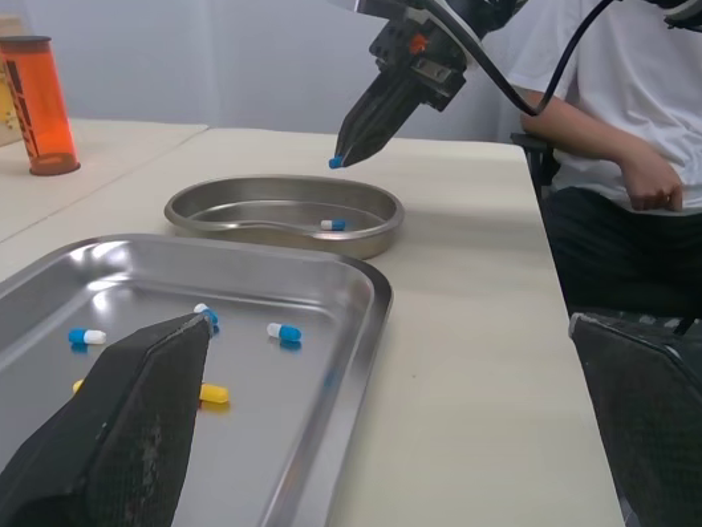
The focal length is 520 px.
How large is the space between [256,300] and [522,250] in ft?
0.65

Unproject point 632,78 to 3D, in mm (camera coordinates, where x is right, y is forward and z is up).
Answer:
(484, 902, 317)

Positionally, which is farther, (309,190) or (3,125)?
(3,125)

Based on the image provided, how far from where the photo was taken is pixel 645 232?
2.935ft

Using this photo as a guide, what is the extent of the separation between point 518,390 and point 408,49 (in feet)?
0.70

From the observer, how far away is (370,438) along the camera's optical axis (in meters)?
0.22

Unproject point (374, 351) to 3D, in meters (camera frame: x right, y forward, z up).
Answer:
(0.011, 0.229, -0.039)

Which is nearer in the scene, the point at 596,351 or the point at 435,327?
the point at 596,351

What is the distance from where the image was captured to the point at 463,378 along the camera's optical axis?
251 millimetres

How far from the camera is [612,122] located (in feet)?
3.02

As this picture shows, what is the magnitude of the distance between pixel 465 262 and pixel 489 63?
0.13 metres

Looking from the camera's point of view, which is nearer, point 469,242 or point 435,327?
point 435,327

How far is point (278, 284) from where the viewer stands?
1.023ft

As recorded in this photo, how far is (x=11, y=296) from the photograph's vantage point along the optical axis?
0.887ft

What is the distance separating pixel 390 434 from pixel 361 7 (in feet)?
0.77

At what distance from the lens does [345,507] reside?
186 millimetres

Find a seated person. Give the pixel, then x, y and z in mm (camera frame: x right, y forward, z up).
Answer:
(637, 120), at (500, 914, 250)

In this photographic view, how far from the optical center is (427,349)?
27.1cm
